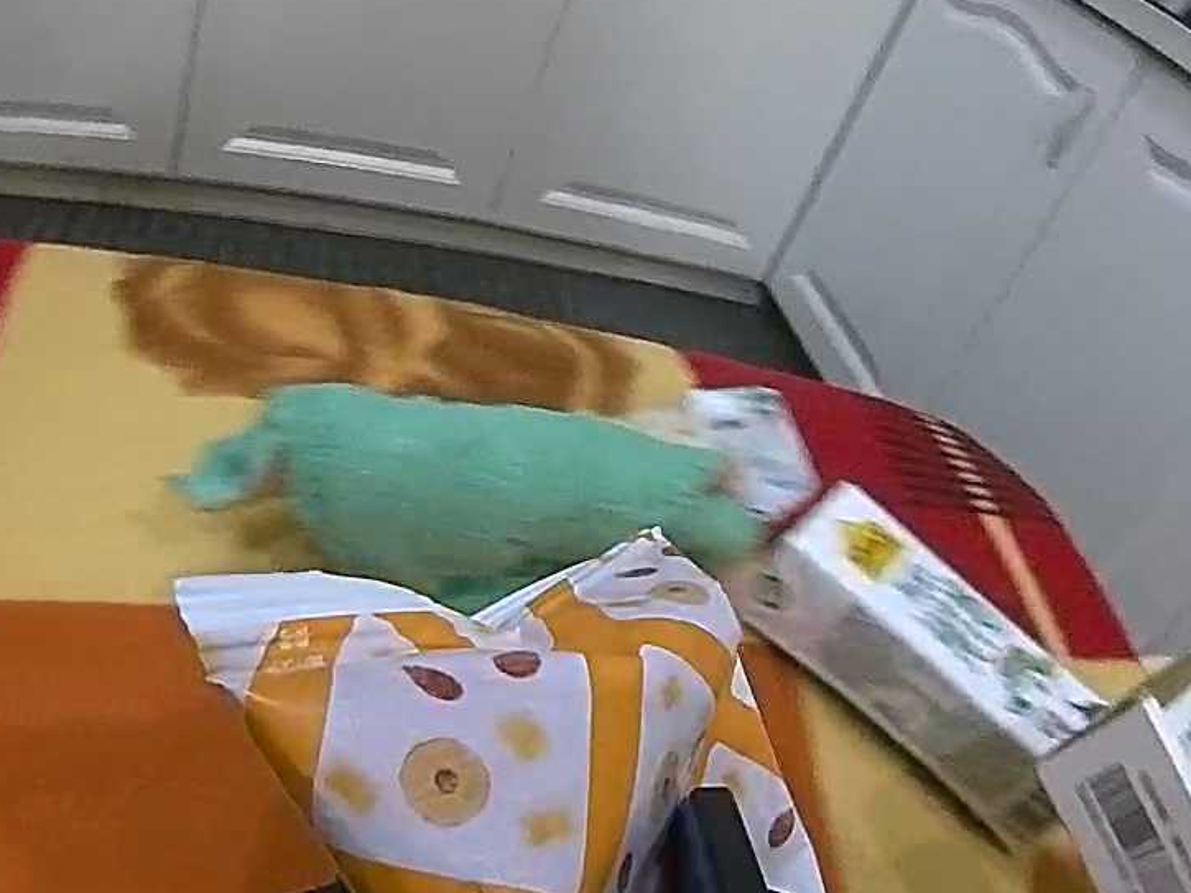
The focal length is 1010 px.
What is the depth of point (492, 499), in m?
0.234
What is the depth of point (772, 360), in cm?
149.6
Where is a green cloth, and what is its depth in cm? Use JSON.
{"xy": [454, 500], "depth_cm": 23.3}
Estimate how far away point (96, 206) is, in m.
1.237
